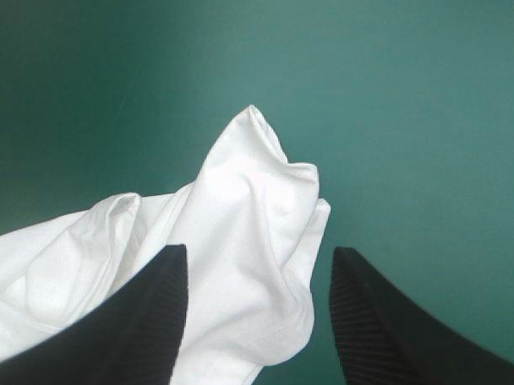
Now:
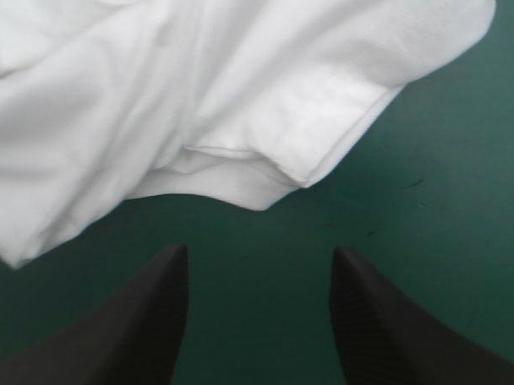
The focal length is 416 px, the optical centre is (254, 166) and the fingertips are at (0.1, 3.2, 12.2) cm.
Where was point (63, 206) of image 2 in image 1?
out of view
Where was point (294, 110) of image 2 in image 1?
[193, 383]
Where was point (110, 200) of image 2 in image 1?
out of view
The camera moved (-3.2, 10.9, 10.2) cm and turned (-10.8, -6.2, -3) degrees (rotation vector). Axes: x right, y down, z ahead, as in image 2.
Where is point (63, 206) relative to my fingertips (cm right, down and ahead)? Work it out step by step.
Match in image 1: out of view, so can't triangulate
Depth by eye ≈ 19.7 cm
Right of the camera = (x - centre x) * depth / focal length = (63 - 254) * 19.7 / 416 = -9.0 cm
Down from the camera = (y - centre y) * depth / focal length = (206 - 166) * 19.7 / 416 = 1.9 cm
From the fingertips = (right, down, depth) - fingertips = (-9.0, 1.9, 19.7) - (0.1, 3.2, 12.2) = (-9.1, -1.3, 7.5) cm
Would closing now pinch that exact spot? no
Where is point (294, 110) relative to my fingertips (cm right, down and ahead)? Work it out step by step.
Match in image 1: (193, 383)
Lens distortion: small
Without the rotation = (193, 383) rotated by (10.8, 6.2, 3) degrees = (233, 287)
Disparity in y = 287 - 110 = 177 px
Pixels from centre = 287 - 166 = 121 px
Depth = (focal length * move down - pixels from centre * move ahead) / disparity = (416 * 10.9 - 121 * 10.2) / 177 = (4534.4 - 1234.2) / 177 = 3300.2 / 177 = 18.6 cm
Right of the camera = (x - centre x) * depth / focal length = (294 - 254) * 18.6 / 416 = 1.8 cm
Down from the camera = (y - centre y) * depth / focal length = (110 - 166) * 18.6 / 416 = -2.5 cm
From the fingertips = (right, down, depth) - fingertips = (1.8, -2.5, 18.6) - (0.1, 3.2, 12.2) = (1.7, -5.7, 6.4) cm
Would closing now pinch that exact spot? no
